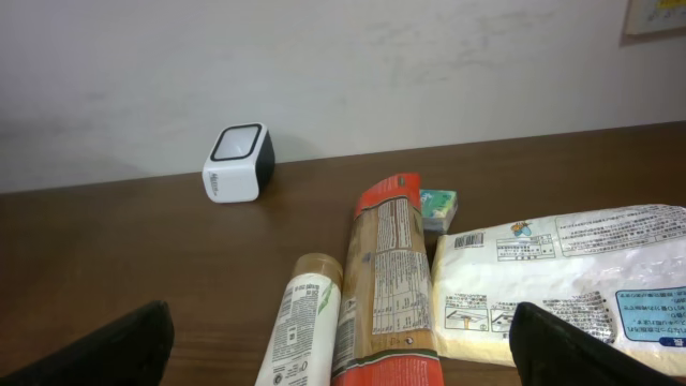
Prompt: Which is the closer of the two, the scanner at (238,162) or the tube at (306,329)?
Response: the tube

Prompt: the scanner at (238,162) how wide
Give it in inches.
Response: I'd say 4.7 inches.

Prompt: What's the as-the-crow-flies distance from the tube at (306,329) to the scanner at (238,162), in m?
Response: Estimated: 0.338 meters.

